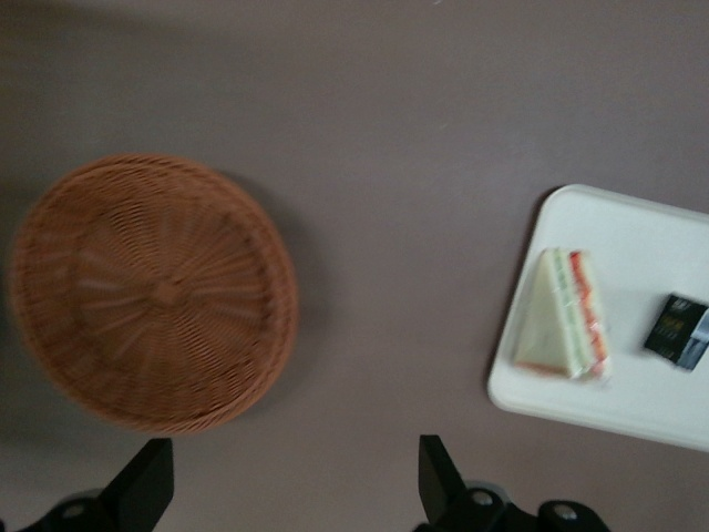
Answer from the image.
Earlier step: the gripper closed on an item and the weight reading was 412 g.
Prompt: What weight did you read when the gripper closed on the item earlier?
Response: The weight reading was 412 g.

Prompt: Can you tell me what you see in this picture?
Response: I see a round woven basket on the left and a white tray on the right holding a triangular sandwich and a small black packet, all on a plain greyish surface, with parts of a dark gripper at the bottom edge.

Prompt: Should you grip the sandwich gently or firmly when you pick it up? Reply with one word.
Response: Gently

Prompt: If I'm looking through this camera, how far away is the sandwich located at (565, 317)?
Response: Looks like 430 mm.

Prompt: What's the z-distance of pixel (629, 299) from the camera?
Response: Roughly 487 mm from the viewpoint.

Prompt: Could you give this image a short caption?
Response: Wicker basket beside a loaded white tray

